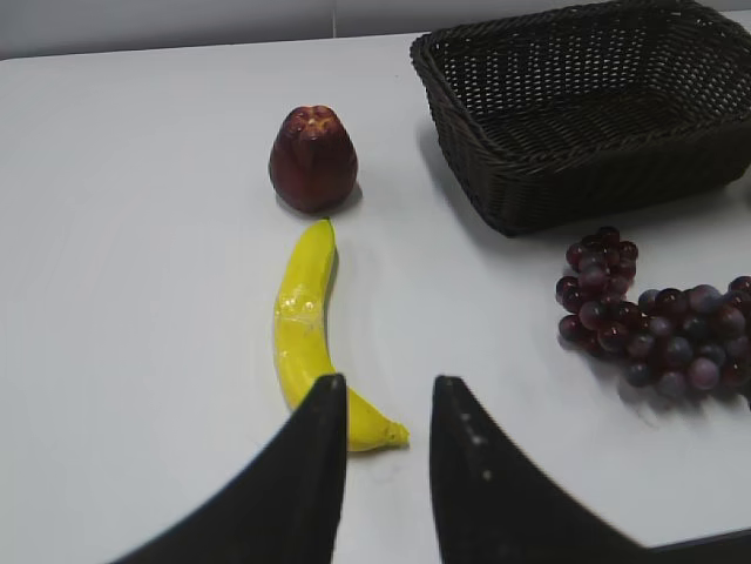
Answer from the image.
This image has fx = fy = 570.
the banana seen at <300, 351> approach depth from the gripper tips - 222 millimeters
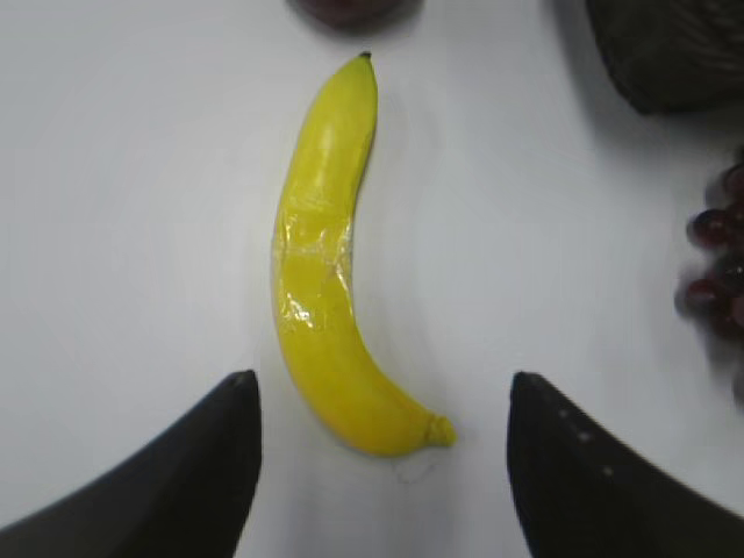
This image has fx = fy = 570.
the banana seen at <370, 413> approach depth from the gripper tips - 92 millimeters
